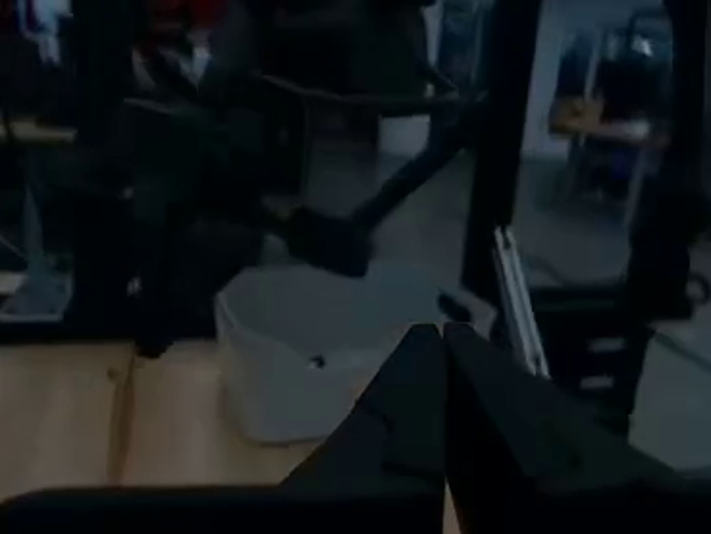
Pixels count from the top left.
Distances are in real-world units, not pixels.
line length point (604, 124) to point (39, 33) = 3.68 m.
front-most of point (698, 170), point (18, 380) = Point (18, 380).
point (638, 64) camera range = 4.38 m.
point (698, 170) → point (18, 380) length = 0.68 m.
